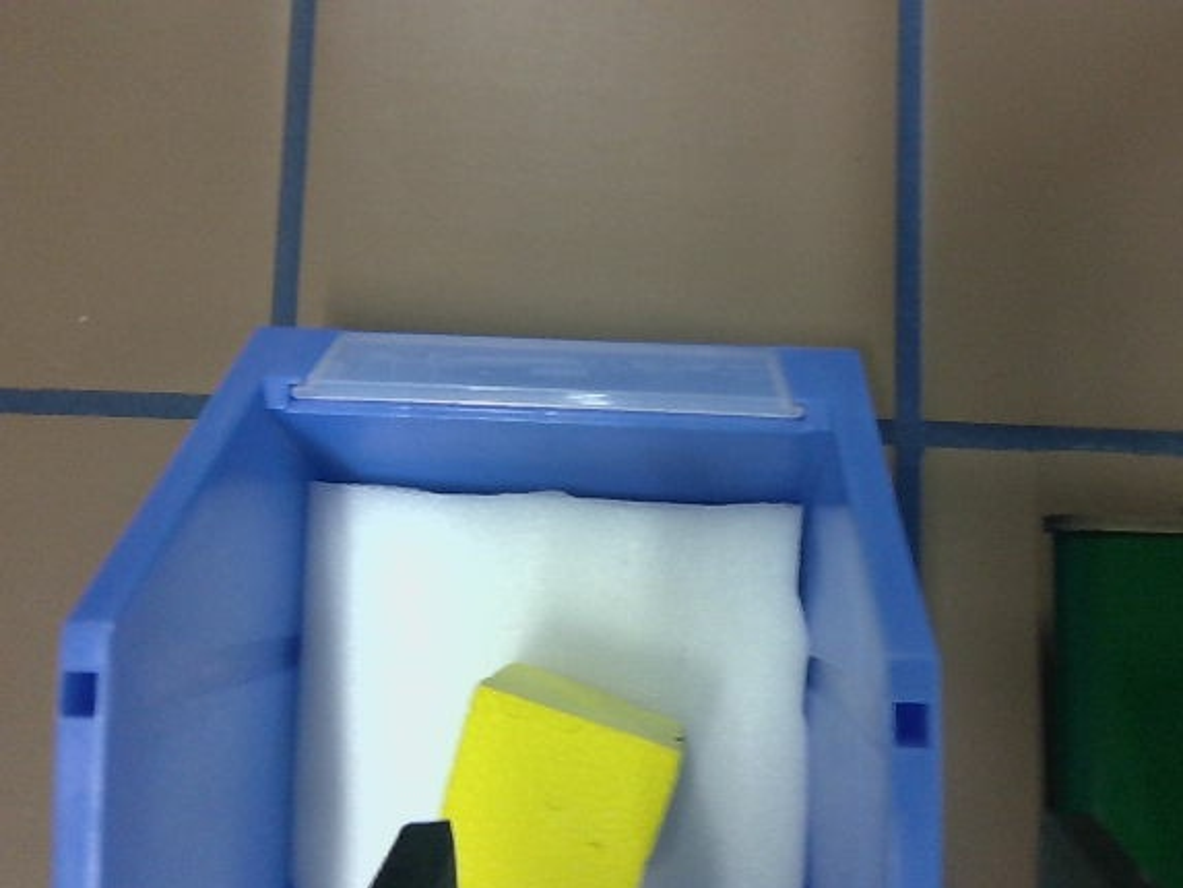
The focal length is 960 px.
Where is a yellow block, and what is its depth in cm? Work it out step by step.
Location: (564, 808)
Opposite edges: (450, 773), (656, 842)
Span in pixels = sqrt((656 - 450)^2 + (842 - 773)^2) = 217 px
Physical span ≈ 5.9 cm
Depth = focal length * physical span / span in pixels = 960 * 5.9 / 217 = 26.1 cm
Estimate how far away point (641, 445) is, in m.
0.31
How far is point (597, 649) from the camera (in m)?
0.33
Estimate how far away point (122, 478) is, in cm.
36.1
